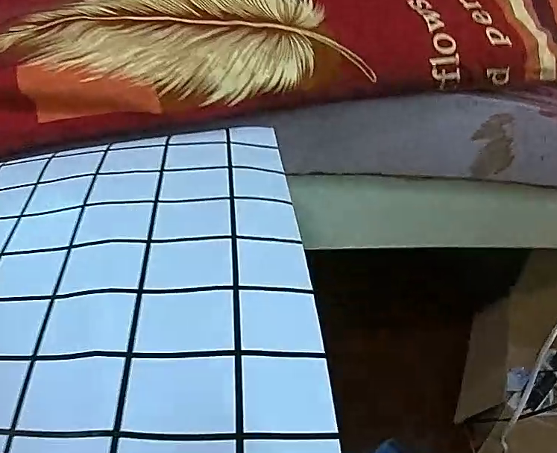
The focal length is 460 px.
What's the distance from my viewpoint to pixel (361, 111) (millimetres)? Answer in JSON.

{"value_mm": 407}

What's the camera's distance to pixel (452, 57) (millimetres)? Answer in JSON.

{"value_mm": 381}

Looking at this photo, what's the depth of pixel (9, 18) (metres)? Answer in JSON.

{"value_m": 0.379}

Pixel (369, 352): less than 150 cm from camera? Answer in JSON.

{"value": true}

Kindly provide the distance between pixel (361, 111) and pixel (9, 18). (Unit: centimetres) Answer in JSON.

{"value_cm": 35.9}

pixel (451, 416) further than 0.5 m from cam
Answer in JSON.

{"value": true}

